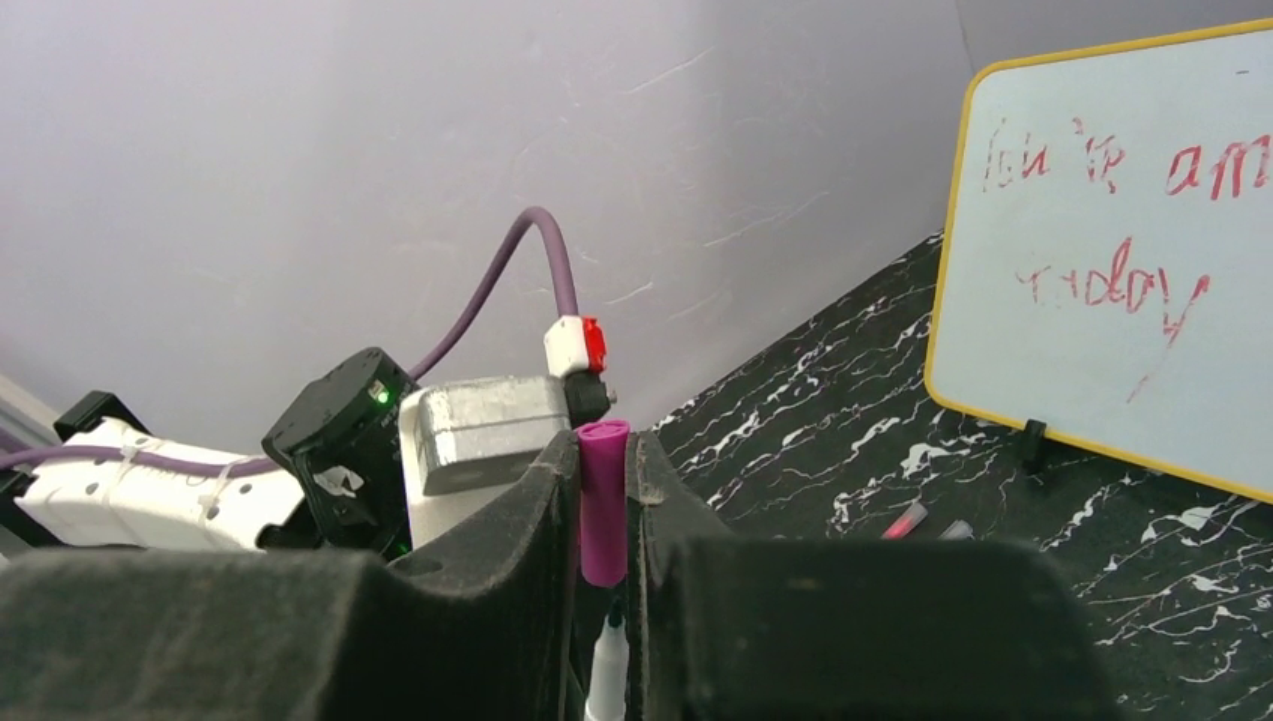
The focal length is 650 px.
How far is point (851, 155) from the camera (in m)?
0.748
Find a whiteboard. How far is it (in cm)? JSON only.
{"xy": [1102, 334], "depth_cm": 45.6}
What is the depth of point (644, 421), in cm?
80.9
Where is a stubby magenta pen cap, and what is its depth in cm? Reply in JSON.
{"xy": [602, 436], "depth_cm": 14.2}
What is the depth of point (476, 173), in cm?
64.2
